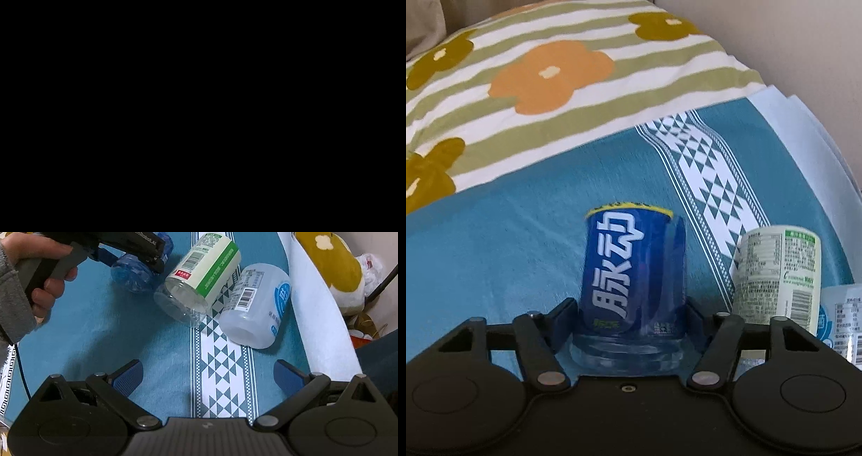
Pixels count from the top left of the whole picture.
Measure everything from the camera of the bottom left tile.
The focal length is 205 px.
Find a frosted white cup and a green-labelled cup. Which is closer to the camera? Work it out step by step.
Frosted white cup: at (255, 306), depth ≈ 17.9 cm
Green-labelled cup: at (200, 281), depth ≈ 21.0 cm
Compare the depths: 17.9 < 21.0
Closer: frosted white cup
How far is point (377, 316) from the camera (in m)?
0.559
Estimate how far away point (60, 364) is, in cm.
25.5
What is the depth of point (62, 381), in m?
0.071
